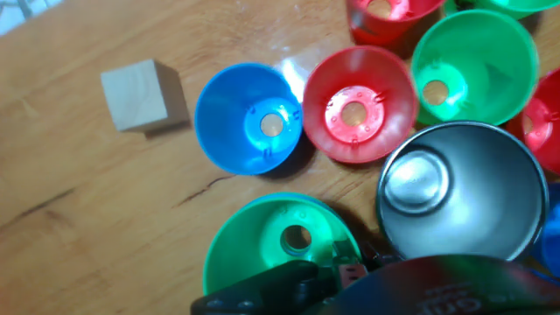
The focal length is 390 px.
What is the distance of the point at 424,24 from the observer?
34.4 centimetres

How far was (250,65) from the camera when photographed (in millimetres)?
268

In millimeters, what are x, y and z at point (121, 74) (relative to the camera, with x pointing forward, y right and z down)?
(323, -134, -69)

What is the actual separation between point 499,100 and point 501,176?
67 millimetres

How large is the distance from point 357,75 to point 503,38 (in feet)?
0.344

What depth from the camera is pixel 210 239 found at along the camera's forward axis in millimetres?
379

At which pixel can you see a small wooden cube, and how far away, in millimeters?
(136, 94), 323 millimeters

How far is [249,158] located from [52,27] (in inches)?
9.37

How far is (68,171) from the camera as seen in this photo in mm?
390

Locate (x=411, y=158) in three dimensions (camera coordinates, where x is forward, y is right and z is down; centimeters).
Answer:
(35.1, 11.2, 0.0)

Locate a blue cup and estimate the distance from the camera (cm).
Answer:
(248, 118), 36.4 cm

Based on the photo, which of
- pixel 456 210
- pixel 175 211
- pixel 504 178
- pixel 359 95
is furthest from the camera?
pixel 175 211

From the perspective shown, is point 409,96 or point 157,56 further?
point 157,56

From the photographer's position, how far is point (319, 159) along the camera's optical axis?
14.26 inches

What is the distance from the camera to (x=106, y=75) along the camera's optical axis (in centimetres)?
32.5

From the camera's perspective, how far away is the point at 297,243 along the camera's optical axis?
285 mm

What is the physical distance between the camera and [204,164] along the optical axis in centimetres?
37.4

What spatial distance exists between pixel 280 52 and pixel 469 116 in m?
0.172

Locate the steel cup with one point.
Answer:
(459,192)

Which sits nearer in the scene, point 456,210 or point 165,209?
point 456,210
